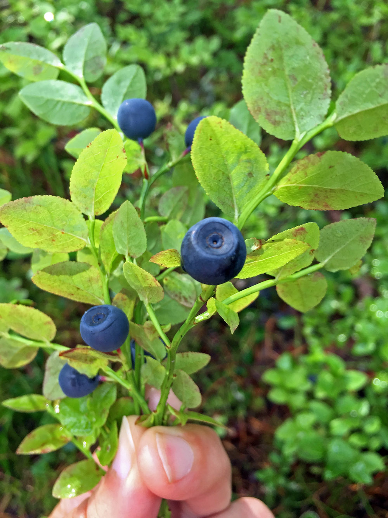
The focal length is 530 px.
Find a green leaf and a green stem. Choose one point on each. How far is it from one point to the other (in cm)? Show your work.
Green leaf: at (285, 77), depth ~ 7.6 cm
Green stem: at (174, 348), depth ~ 8.4 cm
Offset in the image plane ~ 4.3 cm
Depth offset = 8.4 - 7.6 = 0.8 cm
Total distance = sqrt(offset in the image plane**2 + depth offset**2) = sqrt(4.3**2 + 0.8**2) = 4.4 cm
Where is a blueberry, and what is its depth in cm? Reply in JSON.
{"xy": [213, 251], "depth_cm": 7.0}
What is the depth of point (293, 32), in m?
0.075
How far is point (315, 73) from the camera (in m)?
0.076
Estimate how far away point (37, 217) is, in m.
0.083
